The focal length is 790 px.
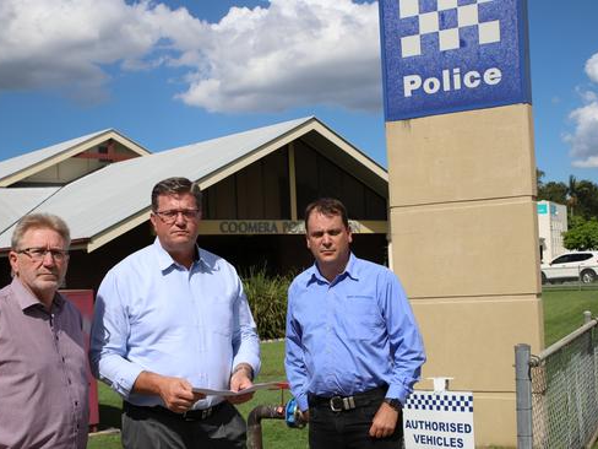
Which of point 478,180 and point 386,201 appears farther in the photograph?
point 386,201

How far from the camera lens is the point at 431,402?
185 inches

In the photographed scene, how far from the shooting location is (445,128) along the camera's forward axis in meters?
7.08

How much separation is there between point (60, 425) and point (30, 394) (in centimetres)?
17

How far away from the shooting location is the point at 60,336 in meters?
3.10

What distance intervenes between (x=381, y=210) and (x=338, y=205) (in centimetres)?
1999

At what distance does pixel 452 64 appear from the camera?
22.8 feet

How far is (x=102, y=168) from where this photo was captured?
2545cm

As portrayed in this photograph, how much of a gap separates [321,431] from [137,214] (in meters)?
12.6

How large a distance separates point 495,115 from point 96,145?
67.3 feet

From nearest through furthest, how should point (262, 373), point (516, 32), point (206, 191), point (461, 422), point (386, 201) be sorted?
1. point (461, 422)
2. point (516, 32)
3. point (262, 373)
4. point (206, 191)
5. point (386, 201)

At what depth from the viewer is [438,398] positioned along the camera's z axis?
4.68 m

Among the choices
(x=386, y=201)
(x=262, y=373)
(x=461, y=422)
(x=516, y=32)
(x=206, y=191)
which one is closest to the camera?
(x=461, y=422)

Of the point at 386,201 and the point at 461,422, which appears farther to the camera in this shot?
the point at 386,201

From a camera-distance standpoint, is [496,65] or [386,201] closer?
[496,65]

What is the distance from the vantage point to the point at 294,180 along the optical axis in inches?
851

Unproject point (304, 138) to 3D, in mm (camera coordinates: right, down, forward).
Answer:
(150, -2352, 21593)

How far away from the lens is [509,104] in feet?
22.4

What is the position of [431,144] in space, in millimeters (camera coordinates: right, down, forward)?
(1197, -723, 7135)

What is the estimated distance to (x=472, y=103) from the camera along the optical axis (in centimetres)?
696

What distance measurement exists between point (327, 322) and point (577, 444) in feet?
11.7

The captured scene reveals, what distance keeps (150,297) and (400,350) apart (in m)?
1.20

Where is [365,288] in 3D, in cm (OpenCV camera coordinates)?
(32, 31, 377)
